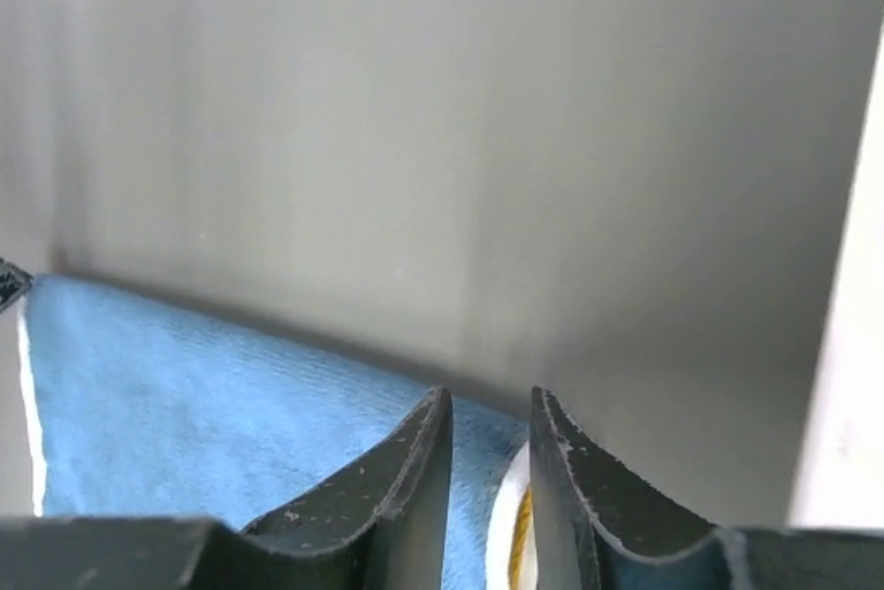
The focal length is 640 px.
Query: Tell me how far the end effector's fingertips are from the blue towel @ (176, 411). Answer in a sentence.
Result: From the end effector fingertips to the blue towel @ (176, 411) it is 15.2 cm.
